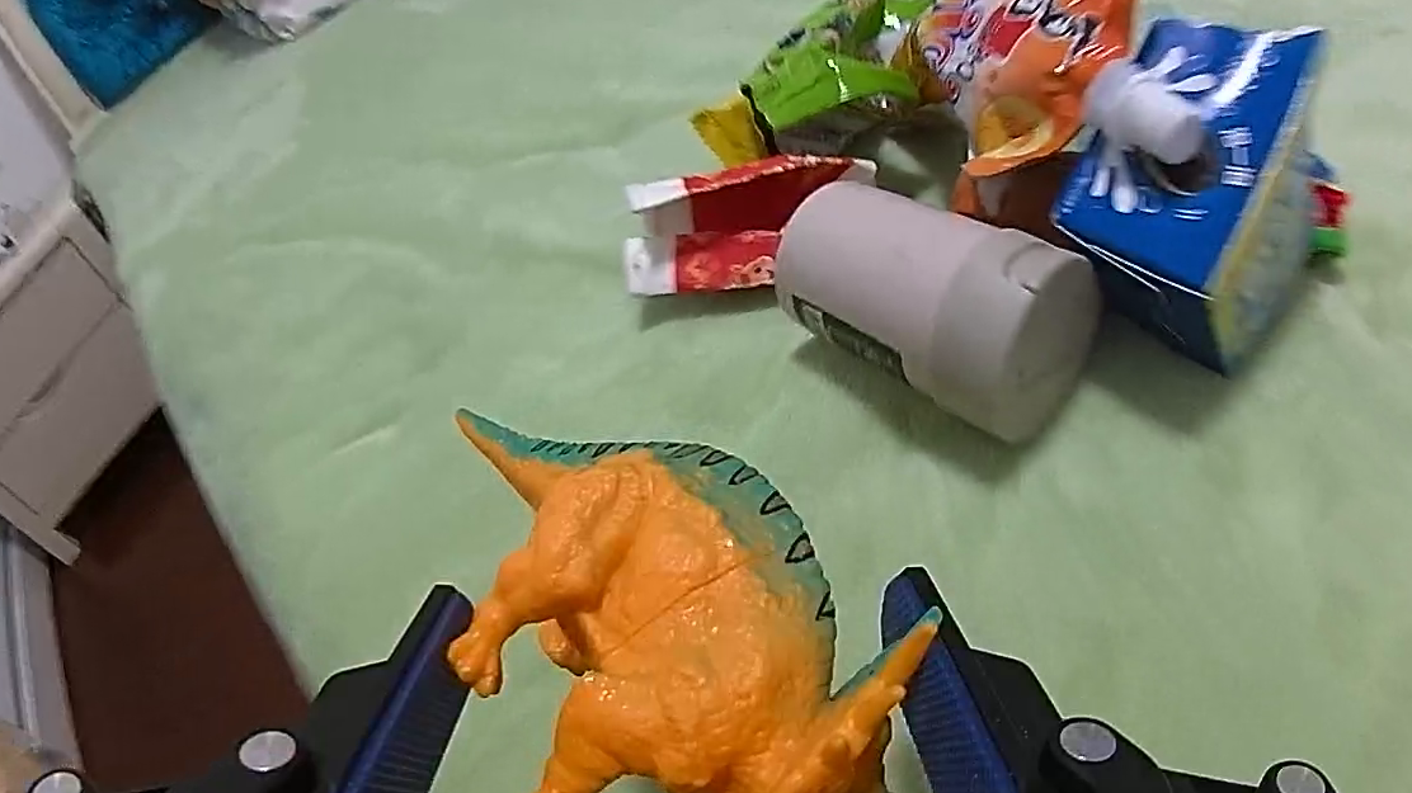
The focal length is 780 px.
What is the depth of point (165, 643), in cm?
101.0
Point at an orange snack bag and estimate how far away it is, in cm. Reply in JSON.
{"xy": [1015, 50], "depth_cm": 18.1}
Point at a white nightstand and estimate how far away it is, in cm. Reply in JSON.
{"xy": [34, 382], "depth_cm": 105.8}
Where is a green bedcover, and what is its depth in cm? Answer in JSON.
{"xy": [309, 279], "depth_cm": 38.6}
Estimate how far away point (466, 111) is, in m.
0.46
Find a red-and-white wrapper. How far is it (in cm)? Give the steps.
Location: (761, 193)
Opposite edges: (641, 220), (874, 174)
Size in the image = √((874 - 641)² + (220 - 174)²) = 237 px
Actual size ≈ 7.9 cm
Distance = focal length · actual size / size in the image = 780 · 7.9 / 237 = 26.0 cm
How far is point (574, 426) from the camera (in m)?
0.24
